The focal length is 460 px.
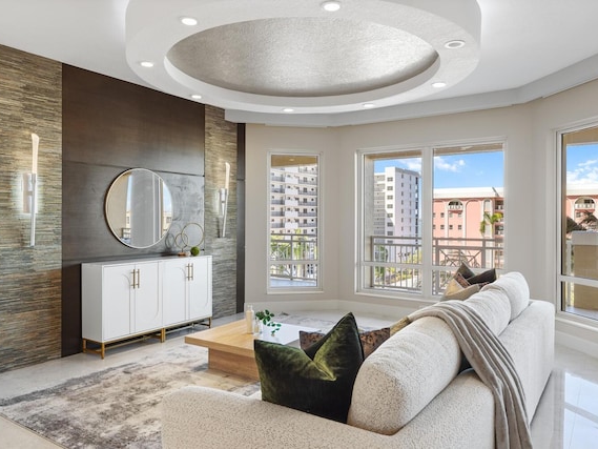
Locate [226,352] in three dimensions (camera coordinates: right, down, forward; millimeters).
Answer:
(-606, 1070, 3855)

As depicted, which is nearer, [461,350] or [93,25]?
[461,350]

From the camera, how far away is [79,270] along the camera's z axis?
4.46 metres

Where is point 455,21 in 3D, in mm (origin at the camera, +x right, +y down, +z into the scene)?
(974, -1263, 2905)

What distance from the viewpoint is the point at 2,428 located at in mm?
2807

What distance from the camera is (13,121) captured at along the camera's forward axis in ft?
12.9

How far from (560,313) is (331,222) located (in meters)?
3.02

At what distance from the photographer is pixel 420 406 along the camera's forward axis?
1527 mm

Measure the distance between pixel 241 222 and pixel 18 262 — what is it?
296cm

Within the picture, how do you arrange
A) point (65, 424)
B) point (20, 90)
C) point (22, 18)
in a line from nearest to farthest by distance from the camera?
1. point (65, 424)
2. point (22, 18)
3. point (20, 90)

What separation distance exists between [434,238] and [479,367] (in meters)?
4.36

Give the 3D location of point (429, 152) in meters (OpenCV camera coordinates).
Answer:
(1.70, -0.93, 6.09)

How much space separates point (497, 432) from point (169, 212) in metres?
4.31

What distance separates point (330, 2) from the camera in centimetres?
263

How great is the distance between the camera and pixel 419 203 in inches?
243

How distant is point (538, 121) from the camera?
5.28m

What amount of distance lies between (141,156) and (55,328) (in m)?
1.97

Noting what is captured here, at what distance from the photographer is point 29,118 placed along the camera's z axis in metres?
4.05

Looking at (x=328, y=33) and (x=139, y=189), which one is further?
(x=139, y=189)

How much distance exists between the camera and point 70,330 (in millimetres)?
4372

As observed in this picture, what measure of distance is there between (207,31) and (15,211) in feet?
7.39

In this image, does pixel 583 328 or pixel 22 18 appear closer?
pixel 22 18

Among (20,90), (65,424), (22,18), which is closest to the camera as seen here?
(65,424)
